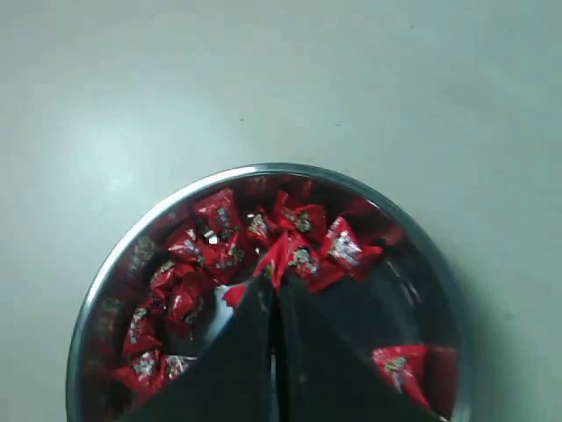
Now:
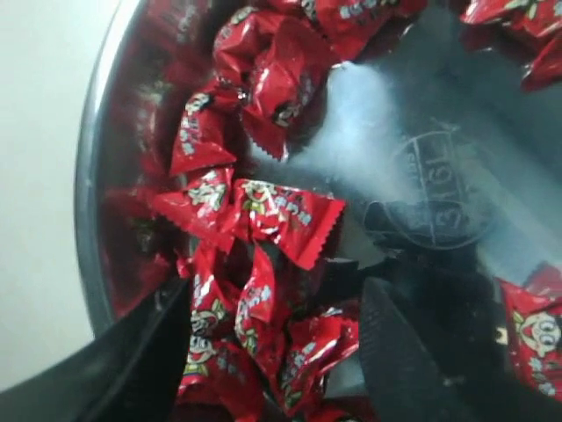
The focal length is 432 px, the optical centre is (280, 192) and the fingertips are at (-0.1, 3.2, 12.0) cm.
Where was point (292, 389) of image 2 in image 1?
out of view
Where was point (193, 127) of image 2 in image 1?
[137, 328]
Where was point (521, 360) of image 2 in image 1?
out of view
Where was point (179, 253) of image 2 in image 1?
[126, 406]
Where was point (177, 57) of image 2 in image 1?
[129, 287]
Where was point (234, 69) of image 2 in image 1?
[161, 296]
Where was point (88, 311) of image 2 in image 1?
out of view
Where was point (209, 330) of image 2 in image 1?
out of view
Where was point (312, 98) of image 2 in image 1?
[204, 306]
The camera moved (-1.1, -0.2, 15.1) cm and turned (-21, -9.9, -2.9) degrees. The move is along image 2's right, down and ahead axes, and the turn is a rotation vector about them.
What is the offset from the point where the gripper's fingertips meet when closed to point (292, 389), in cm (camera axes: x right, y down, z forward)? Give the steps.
Same point in image 1: out of view, so can't triangulate
Depth ~ 13.5 cm
Right of the camera = (x - centre x) * depth / focal length = (292 - 280) * 13.5 / 432 = 0.4 cm
Down from the camera = (y - centre y) * depth / focal length = (389 - 192) * 13.5 / 432 = 6.2 cm
Offset = (right, down, depth) - fingertips = (0.4, 6.2, 13.5) - (-0.1, 3.2, 12.0) = (0.5, 3.0, 1.5) cm
Between the fingers? no
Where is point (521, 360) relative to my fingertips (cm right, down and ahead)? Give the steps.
Same point in image 1: out of view, so can't triangulate
Depth ~ 12.1 cm
Right of the camera = (x - centre x) * depth / focal length = (521 - 280) * 12.1 / 432 = 6.8 cm
Down from the camera = (y - centre y) * depth / focal length = (360 - 192) * 12.1 / 432 = 4.7 cm
Offset = (right, down, depth) - fingertips = (6.8, 4.7, 12.1) - (-0.1, 3.2, 12.0) = (6.9, 1.5, 0.1) cm
Between the fingers? no
